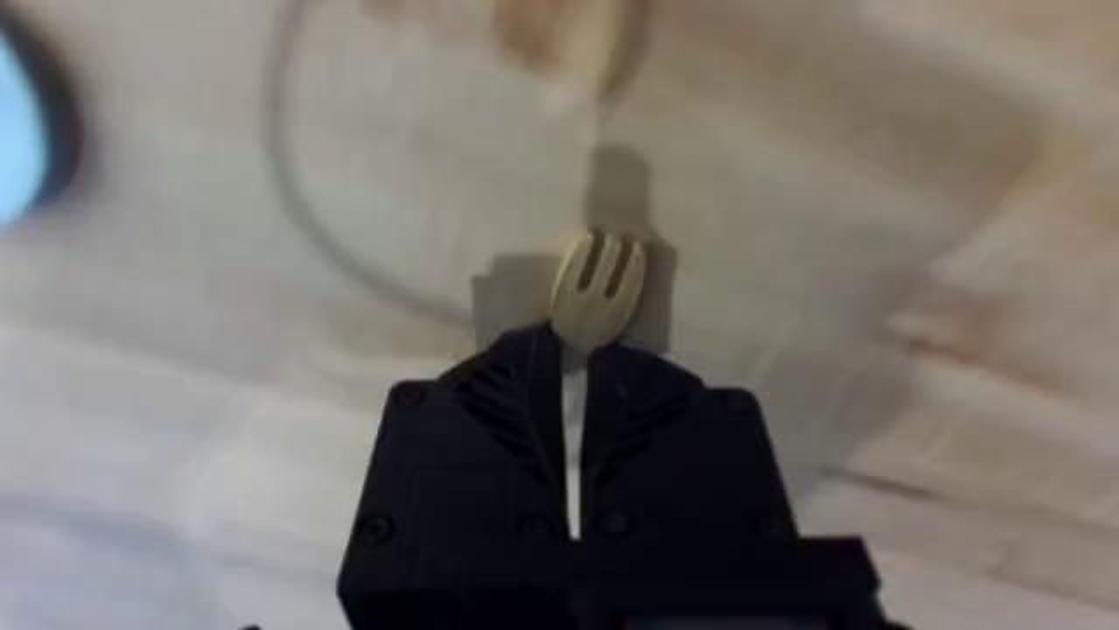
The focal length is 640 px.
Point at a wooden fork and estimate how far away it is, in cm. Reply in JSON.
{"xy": [595, 289], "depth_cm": 20.3}
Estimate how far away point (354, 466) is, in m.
0.244
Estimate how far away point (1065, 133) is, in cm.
17.4
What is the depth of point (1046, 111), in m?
0.171
